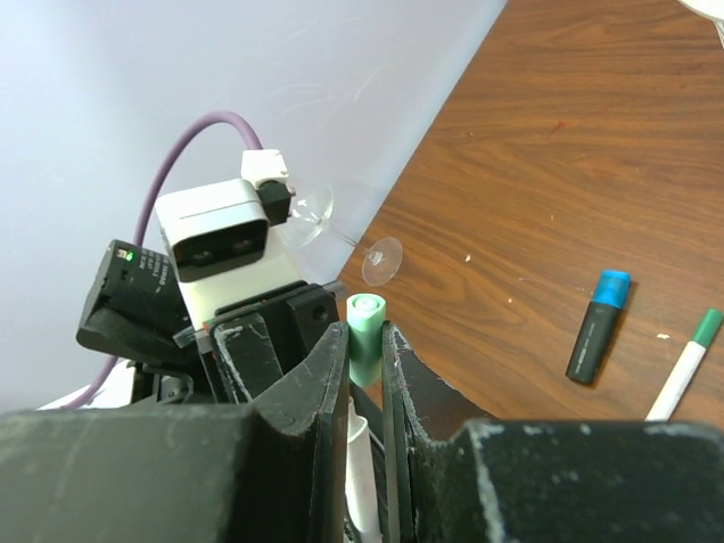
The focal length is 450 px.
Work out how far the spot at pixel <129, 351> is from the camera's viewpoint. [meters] 0.270 m
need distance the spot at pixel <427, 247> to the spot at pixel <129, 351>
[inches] 16.5 in
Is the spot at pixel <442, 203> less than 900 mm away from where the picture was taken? yes
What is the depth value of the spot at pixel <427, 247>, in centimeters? 61.2 cm
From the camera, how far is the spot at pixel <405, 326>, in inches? 22.8 in
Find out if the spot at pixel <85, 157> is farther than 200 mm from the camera yes
